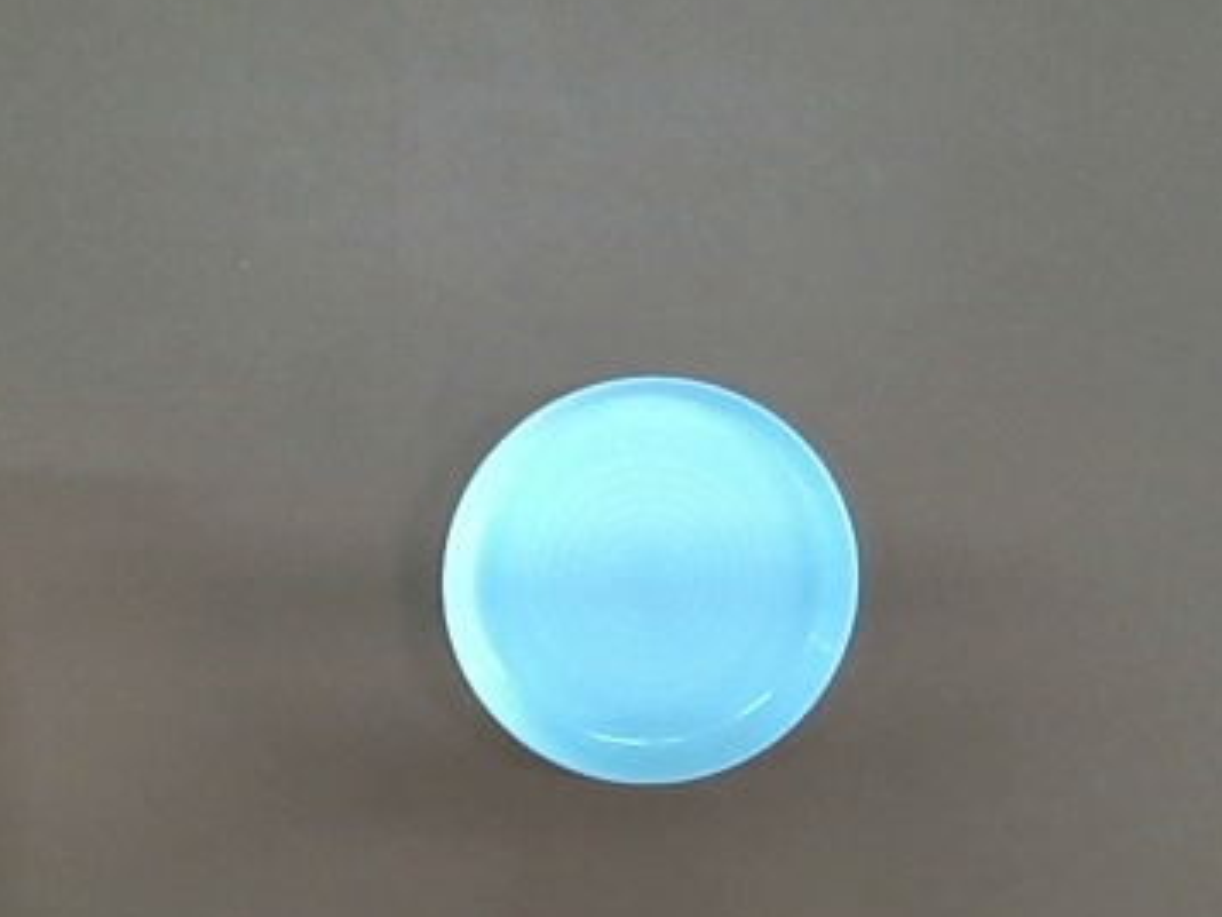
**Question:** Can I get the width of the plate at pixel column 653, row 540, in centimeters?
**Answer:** ~18.5 centimeters

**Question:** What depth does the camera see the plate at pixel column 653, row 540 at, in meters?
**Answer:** ~0.600 meters

